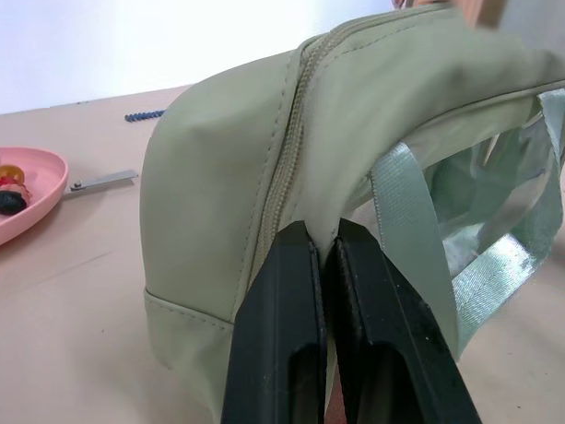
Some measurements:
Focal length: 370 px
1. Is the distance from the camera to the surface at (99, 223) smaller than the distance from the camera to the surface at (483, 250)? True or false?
False.
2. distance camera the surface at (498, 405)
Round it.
20 centimetres.
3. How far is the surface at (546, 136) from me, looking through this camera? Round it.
17 centimetres.
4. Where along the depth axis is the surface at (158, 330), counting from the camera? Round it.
14 centimetres.
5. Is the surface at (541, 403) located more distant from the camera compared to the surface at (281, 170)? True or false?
True.
